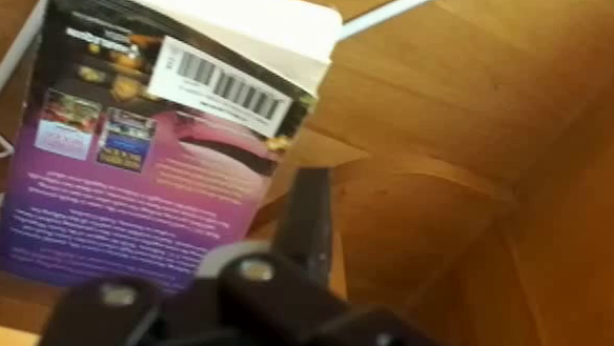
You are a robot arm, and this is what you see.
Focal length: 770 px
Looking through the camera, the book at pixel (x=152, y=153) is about 0.327m away.
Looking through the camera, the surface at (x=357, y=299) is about 0.570m away.
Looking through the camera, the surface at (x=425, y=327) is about 0.552m away.
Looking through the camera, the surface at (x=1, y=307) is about 0.528m away.
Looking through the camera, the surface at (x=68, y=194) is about 0.346m away.
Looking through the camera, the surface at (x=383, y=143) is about 0.486m away.
